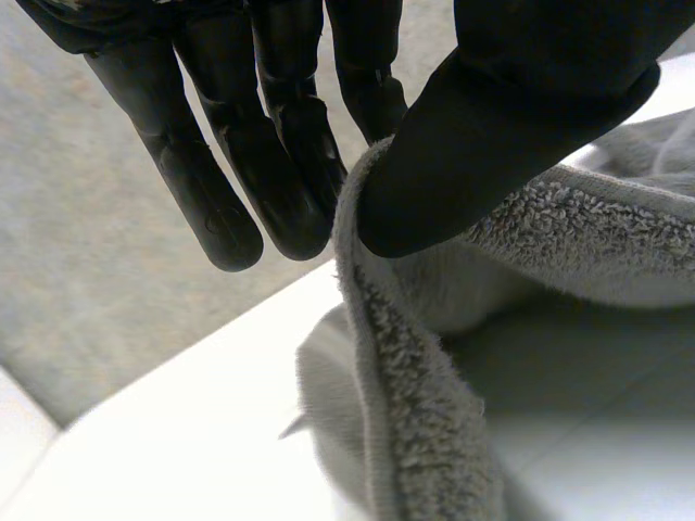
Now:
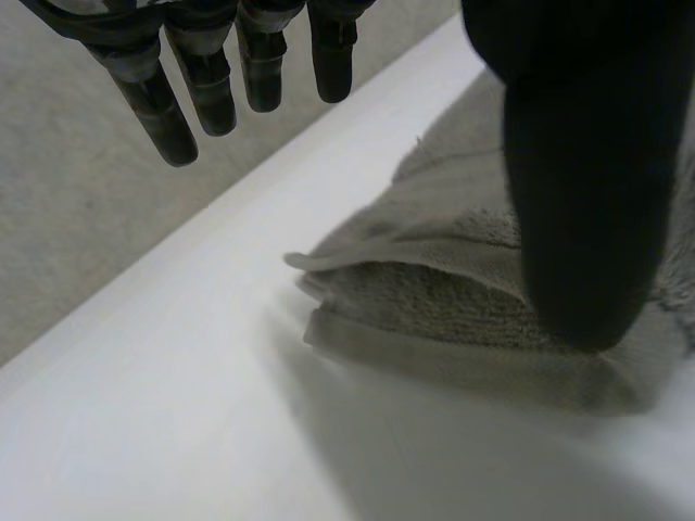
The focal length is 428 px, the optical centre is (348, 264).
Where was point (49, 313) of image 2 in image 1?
[177, 341]
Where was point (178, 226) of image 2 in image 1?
[294, 280]
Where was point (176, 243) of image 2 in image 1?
[291, 297]
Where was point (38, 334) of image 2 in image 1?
[165, 359]
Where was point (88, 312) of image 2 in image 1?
[209, 347]
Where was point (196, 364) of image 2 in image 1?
[303, 420]
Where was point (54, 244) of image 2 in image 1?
[193, 284]
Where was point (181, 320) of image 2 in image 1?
[292, 374]
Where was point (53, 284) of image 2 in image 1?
[185, 318]
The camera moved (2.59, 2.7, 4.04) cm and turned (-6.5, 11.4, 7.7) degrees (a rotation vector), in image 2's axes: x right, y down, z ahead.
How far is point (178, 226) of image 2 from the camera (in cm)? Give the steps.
Same point in image 1: (294, 280)
Lens distortion: small
Without the rotation = (294, 280) rotated by (6.5, -11.4, -7.7) degrees = (204, 244)
Parallax in x = 204 − 178 = 26 px
Pixels from centre = 204 − 348 = -144 px
Depth = (focal length × move right − pixels from centre × move ahead) ÷ parallax = (428 × 2.59 − (-144) × 4.04) ÷ 26 = (1108.52 − (-581.76)) ÷ 26 = 1690.28 ÷ 26 = 65.0 cm
